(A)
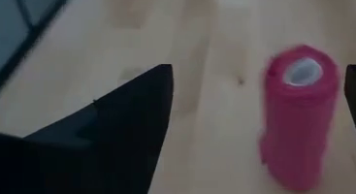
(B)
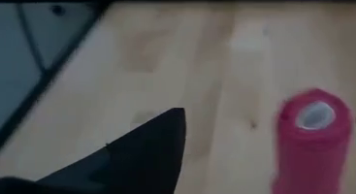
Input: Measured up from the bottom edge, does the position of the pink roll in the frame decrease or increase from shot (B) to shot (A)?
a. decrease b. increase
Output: b. increase
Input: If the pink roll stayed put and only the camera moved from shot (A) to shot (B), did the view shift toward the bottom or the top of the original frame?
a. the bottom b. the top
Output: b. the top
